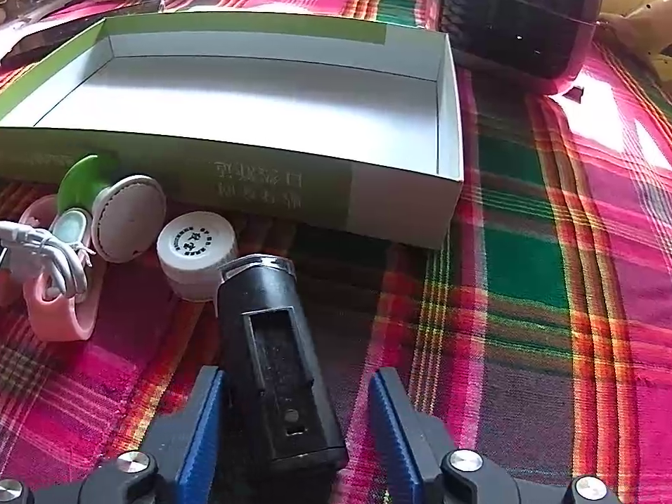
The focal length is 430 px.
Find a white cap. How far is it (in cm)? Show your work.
Pixel: (197, 244)
Edge pixels: (173, 290), (214, 213)
Size in the image = √((214 - 173)² + (290 - 213)²) = 87 px
Physical size ≈ 3.0 cm
Distance from the camera = focal length × physical size / size in the image = 430 × 3.0 / 87 = 14.8 cm
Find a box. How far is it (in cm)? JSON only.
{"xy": [302, 117], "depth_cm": 21.7}
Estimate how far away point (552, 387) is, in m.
0.12
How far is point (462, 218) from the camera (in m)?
0.17
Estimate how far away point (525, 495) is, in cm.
6.9
